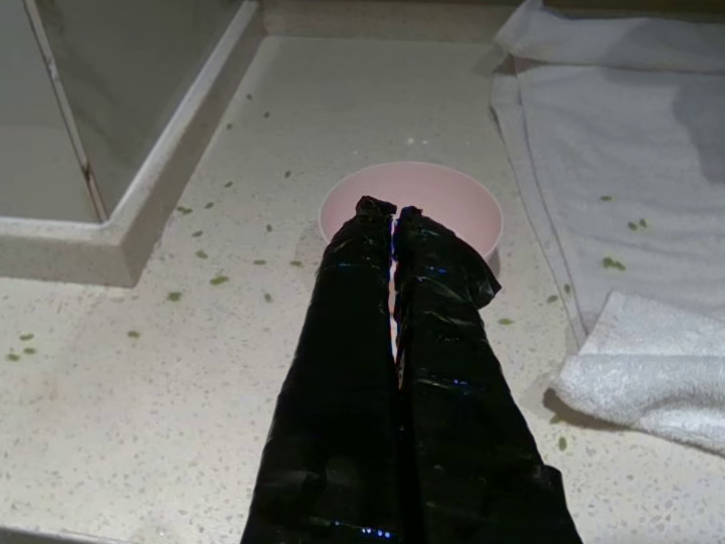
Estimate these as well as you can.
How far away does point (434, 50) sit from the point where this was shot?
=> 26.8 in.
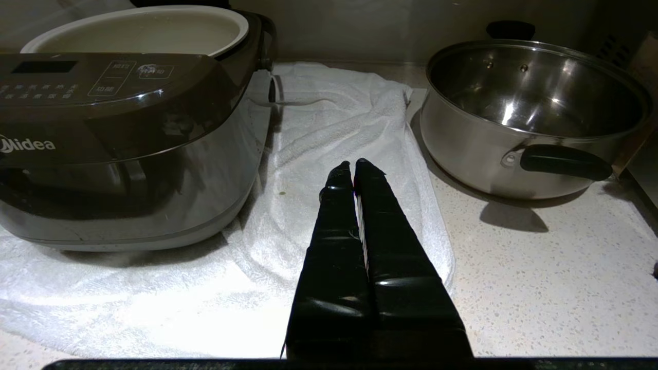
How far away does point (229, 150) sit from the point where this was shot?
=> 11.4 in.
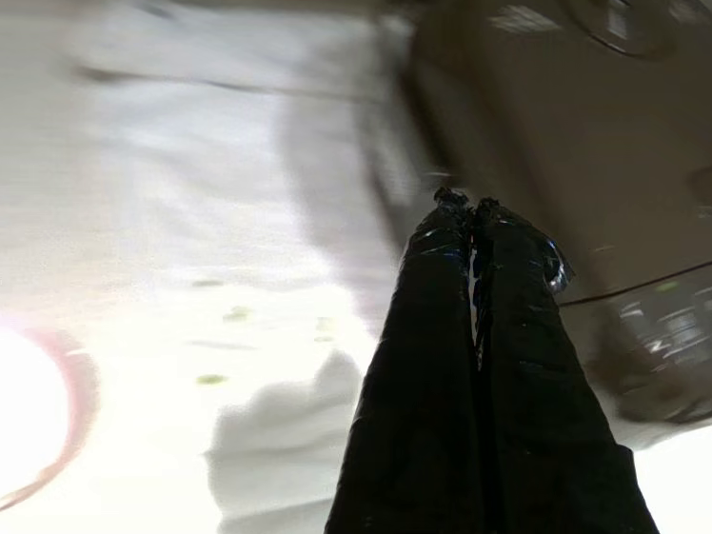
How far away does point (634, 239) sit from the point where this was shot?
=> 13.8 in.
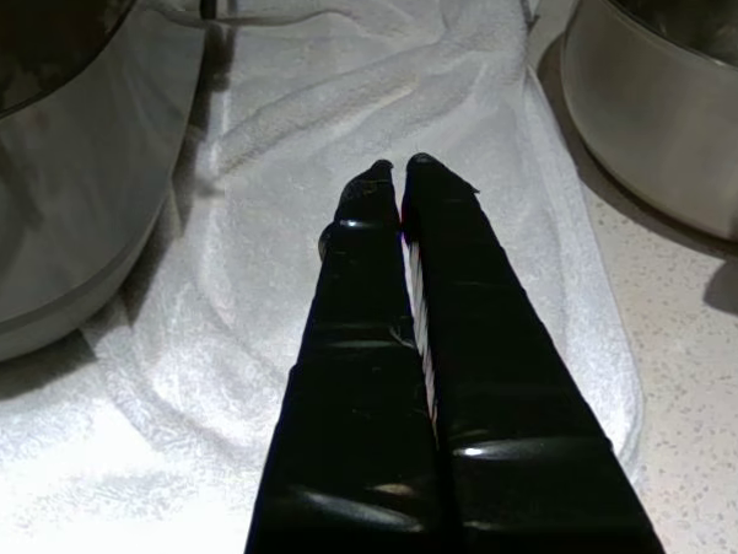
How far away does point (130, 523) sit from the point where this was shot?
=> 12.2 in.
